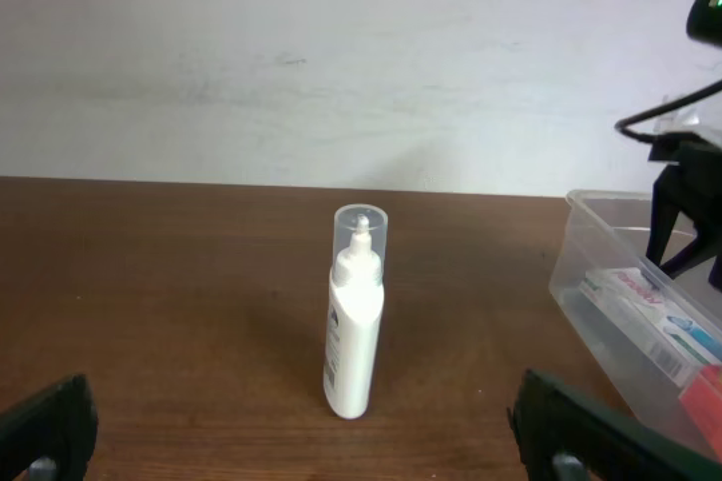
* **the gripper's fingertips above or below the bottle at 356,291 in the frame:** below
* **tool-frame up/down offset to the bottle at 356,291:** down: 2.4 inches
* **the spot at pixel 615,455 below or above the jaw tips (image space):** below
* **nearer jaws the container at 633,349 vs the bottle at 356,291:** the bottle
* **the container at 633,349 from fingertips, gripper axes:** right: 8.9 inches; down: 5.0 inches; forward: 6.6 inches
